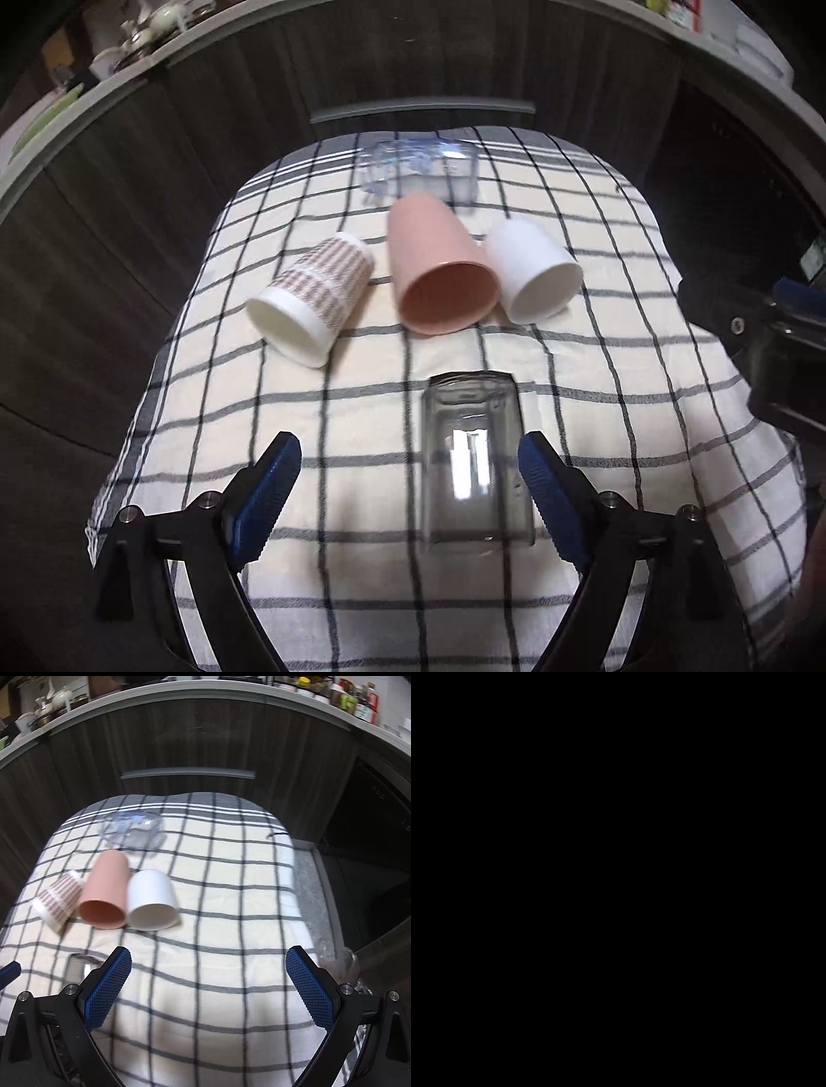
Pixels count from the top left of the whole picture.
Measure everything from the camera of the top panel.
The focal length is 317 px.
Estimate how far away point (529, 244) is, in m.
0.201
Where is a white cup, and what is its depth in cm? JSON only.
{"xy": [531, 273], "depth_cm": 19.1}
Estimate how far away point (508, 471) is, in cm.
19.2
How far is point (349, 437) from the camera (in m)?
0.212
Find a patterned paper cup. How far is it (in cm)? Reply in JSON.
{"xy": [315, 297], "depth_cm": 19.9}
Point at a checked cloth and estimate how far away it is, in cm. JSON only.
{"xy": [361, 412], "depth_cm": 22.0}
